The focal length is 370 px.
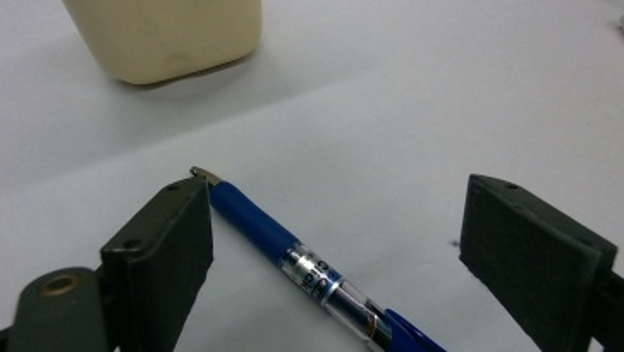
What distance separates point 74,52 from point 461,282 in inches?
8.73

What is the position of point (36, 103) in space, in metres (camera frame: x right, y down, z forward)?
(-0.132, -0.035, 0.176)

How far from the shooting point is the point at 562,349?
6.9 cm

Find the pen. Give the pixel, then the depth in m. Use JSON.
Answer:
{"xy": [322, 279], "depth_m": 0.124}

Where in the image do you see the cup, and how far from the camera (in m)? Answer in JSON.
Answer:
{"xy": [162, 18], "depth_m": 0.150}

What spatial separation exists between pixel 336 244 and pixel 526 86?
0.140m

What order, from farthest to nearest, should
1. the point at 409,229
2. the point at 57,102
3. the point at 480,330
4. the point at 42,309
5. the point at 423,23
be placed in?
1. the point at 423,23
2. the point at 57,102
3. the point at 409,229
4. the point at 480,330
5. the point at 42,309

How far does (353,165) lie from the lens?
0.532 ft

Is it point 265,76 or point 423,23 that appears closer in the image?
point 265,76

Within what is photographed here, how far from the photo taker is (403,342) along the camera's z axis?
0.377 ft

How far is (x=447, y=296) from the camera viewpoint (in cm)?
13.1

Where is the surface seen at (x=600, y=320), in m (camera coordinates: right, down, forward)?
(0.050, 0.025, 0.065)

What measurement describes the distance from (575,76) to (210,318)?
0.723ft

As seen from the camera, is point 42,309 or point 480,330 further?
point 480,330

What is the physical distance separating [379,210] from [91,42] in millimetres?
142

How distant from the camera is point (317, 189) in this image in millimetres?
154

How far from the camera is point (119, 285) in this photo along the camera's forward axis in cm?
6.3

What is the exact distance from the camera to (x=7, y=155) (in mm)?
157

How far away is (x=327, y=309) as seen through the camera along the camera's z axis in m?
0.122
